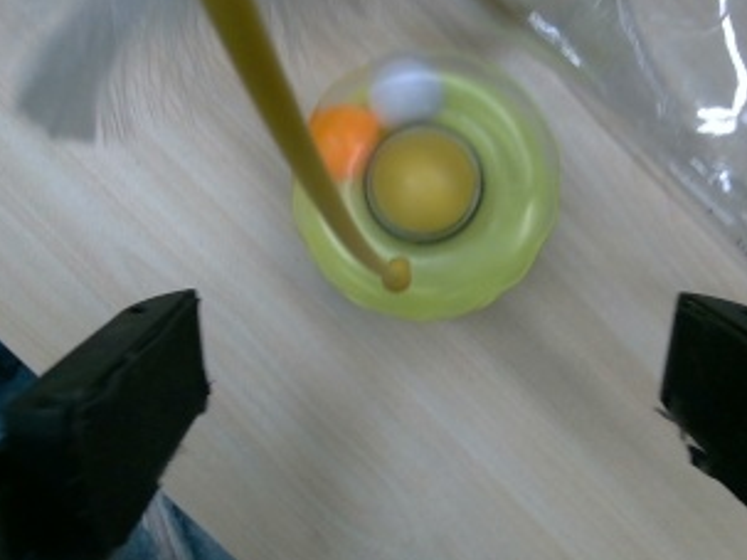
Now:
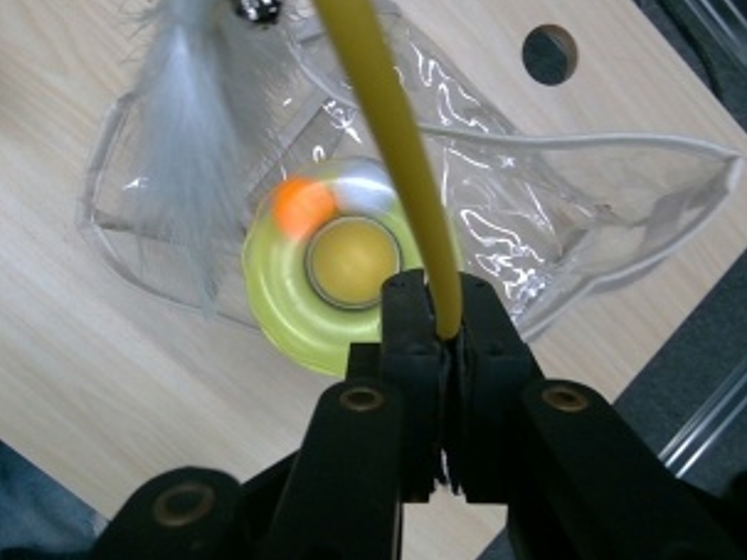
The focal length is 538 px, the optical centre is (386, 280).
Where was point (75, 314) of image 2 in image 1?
[127, 112]
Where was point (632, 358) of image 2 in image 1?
out of view
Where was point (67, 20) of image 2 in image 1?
out of view
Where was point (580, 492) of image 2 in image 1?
on the gripper
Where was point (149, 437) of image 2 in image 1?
[244, 356]
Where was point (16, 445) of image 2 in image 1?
[17, 347]
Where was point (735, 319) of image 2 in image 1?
out of view
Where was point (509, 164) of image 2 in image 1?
out of view
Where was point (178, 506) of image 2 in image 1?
on the gripper
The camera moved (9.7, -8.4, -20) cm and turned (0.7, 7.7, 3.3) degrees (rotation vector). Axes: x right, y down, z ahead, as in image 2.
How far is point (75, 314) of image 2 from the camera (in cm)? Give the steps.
Same point in image 1: (127, 112)
Lens distortion: small
Without the rotation = (127, 112) rotated by (-0.7, -7.7, -3.3) degrees = (22, 125)
Disparity in y = 125 - 314 = -189 px
Pixels from centre = 125 - 280 = -155 px
Depth = (focal length × move down - pixels from centre × move ahead) / disparity = (538 × (-8.4) - (-155) × (-20)) / (-189) = (-4519.2 - 3100) / (-189) = -7619.2 / (-189) = 40.3 cm
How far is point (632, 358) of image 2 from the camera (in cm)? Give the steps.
Same point in image 1: out of view, so can't triangulate
Estimated depth ≈ 47.6 cm
